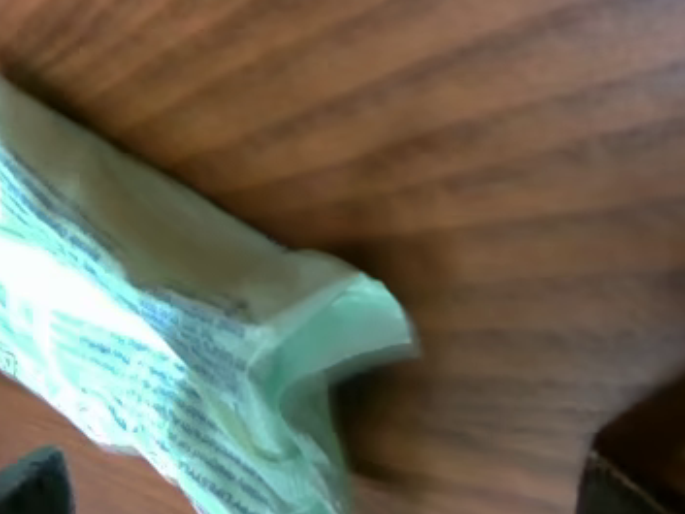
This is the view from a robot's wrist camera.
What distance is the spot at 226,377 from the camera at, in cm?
10.2 cm
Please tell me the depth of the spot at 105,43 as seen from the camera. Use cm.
12.5 cm
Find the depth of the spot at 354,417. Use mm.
125 mm
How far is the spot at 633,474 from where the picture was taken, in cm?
8.4 cm
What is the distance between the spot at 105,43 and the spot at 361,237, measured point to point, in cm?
6.7 cm
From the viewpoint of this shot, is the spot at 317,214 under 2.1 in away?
No
